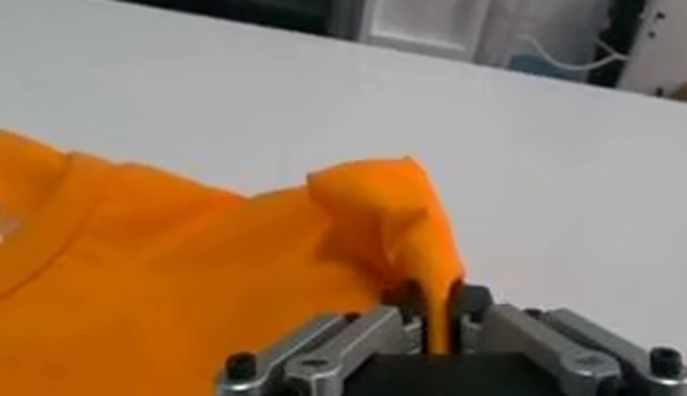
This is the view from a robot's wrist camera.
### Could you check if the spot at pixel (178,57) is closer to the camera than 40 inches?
Yep.

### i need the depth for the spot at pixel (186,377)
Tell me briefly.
About 10.6 inches from the camera.

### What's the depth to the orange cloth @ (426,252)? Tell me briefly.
Looks like 9.6 inches.

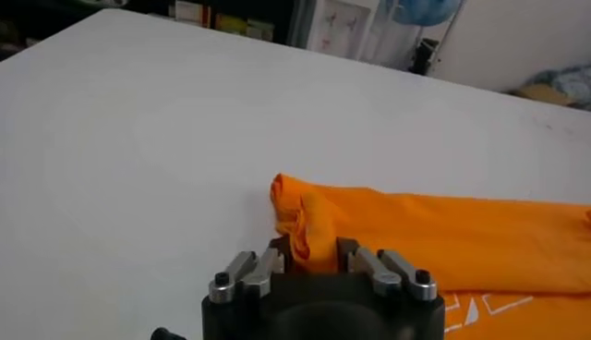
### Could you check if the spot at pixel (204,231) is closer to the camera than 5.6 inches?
Nope.

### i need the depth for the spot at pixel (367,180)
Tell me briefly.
About 11.8 inches from the camera.

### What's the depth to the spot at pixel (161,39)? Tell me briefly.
Looks like 17.9 inches.

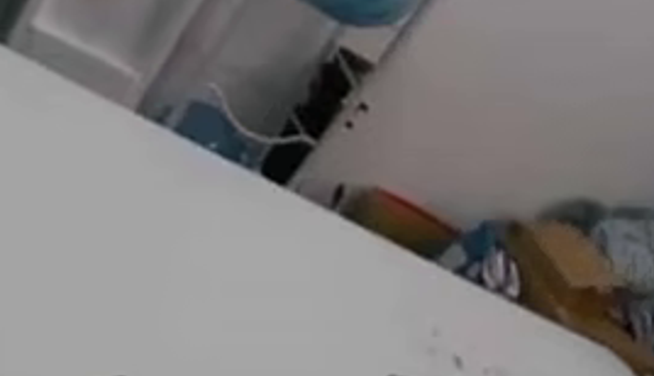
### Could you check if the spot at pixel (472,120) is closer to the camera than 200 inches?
Yep.

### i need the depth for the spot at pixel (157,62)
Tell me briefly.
About 64.2 inches from the camera.

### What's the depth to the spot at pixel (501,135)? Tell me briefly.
Looks like 95.6 inches.

